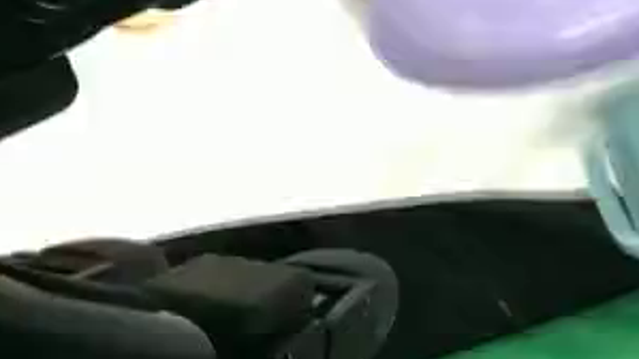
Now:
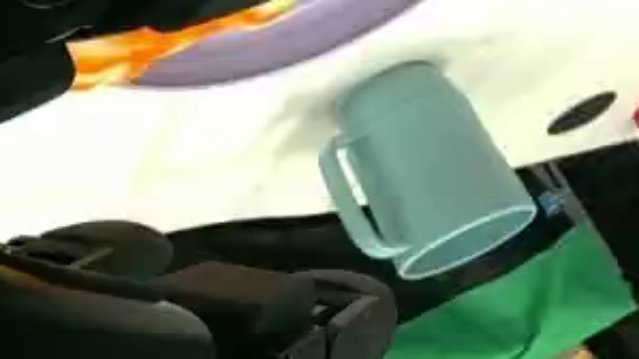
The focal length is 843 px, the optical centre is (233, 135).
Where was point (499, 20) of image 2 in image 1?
out of view
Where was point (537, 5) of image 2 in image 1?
out of view
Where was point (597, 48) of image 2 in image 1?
out of view
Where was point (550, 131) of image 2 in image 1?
out of view
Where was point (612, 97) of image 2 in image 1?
out of view
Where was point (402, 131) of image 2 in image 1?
out of view
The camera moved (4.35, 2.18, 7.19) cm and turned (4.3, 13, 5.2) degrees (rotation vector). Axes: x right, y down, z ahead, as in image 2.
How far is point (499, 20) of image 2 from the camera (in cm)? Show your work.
In image 1: out of view, so can't triangulate
Estimated depth ~ 43.5 cm
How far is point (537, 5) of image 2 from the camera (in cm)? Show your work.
In image 1: out of view, so can't triangulate
Estimated depth ~ 43.4 cm
